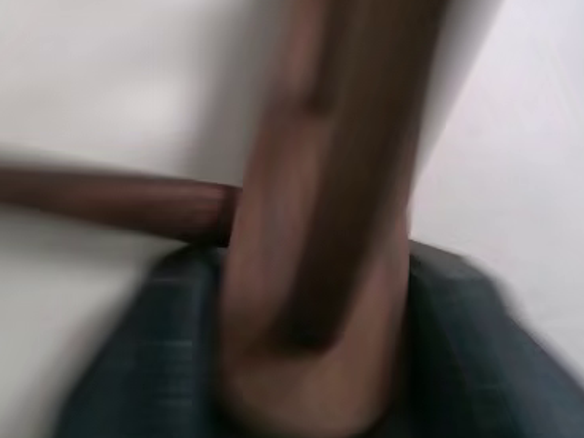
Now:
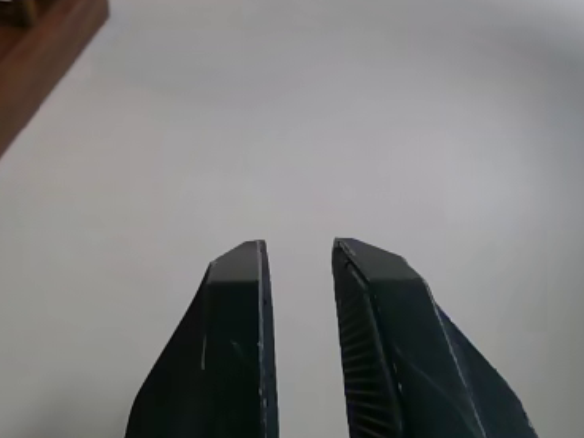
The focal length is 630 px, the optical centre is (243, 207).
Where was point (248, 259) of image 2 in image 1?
on the gripper
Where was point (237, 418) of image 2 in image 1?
on the gripper
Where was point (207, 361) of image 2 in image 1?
on the gripper
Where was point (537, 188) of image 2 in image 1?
out of view
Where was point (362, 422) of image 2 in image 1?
on the gripper
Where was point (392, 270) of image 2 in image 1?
on the gripper
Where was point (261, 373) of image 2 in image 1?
on the gripper
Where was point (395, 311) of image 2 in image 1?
on the gripper
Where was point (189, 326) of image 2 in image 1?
on the gripper
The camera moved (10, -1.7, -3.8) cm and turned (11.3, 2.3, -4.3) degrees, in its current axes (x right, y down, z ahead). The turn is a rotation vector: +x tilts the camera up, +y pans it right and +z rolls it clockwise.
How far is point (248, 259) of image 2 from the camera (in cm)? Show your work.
In image 1: it moves with the camera, so can't triangulate
Estimated depth ≈ 8.8 cm
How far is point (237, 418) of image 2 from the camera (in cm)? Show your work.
In image 1: it moves with the camera, so can't triangulate
Estimated depth ≈ 6.2 cm
